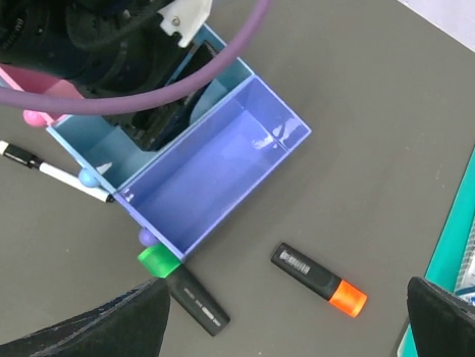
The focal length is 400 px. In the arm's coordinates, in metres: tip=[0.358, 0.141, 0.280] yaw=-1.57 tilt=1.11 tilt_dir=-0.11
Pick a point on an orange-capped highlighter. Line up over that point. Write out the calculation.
Orange-capped highlighter: pixel (317, 281)
Where the gripper would land: (230, 307)
Gap right in the image ≈ 0.085 m
Gap up in the image ≈ 0.027 m
Image right, in the arm's axes = (cos(yaw), sin(yaw)) = (cos(-1.57), sin(-1.57)) = (0.001, -1.000)
Image up, in the arm's axes = (-sin(yaw), cos(yaw)) = (1.000, 0.001)
Move = gap right · image right + gap up · image up = 0.085 · (0.001, -1.000) + 0.027 · (1.000, 0.001) = (0.027, -0.085) m
Goal = tip + move = (0.358, 0.141) + (0.027, -0.085) = (0.385, 0.056) m
Distance to move = √(0.027² + (-0.085)²) = 0.089 m
Lined up to begin with (within 0.02 m)? 0.089 ≥ 0.02, so no
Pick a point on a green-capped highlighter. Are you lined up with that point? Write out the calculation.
Green-capped highlighter: pixel (183, 287)
Where the gripper would land: (230, 307)
Gap right in the image ≈ -0.046 m
Gap up in the image ≈ 0.018 m
Image right, in the arm's axes = (cos(yaw), sin(yaw)) = (cos(-1.57), sin(-1.57)) = (0.001, -1.000)
Image up, in the arm's axes = (-sin(yaw), cos(yaw)) = (1.000, 0.001)
Move = gap right · image right + gap up · image up = -0.046 · (0.001, -1.000) + 0.018 · (1.000, 0.001) = (0.018, 0.046) m
Goal = tip + move = (0.358, 0.141) + (0.018, 0.046) = (0.376, 0.187) m
Distance to move = √(0.018² + 0.046²) = 0.049 m
Lined up (within 0.02 m)? 0.049 ≥ 0.02, so no
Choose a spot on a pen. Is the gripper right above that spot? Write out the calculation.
Pen: pixel (53, 169)
Where the gripper would land: (230, 307)
Gap right in the image ≈ -0.174 m
Gap up in the image ≈ 0.126 m
Image right, in the arm's axes = (cos(yaw), sin(yaw)) = (cos(-1.57), sin(-1.57)) = (0.001, -1.000)
Image up, in the arm's axes = (-sin(yaw), cos(yaw)) = (1.000, 0.001)
Move = gap right · image right + gap up · image up = -0.174 · (0.001, -1.000) + 0.126 · (1.000, 0.001) = (0.126, 0.174) m
Goal = tip + move = (0.358, 0.141) + (0.126, 0.174) = (0.484, 0.315) m
Distance to move = √(0.126² + 0.174²) = 0.215 m
Lined up (within 0.02 m)? 0.215 ≥ 0.02, so no
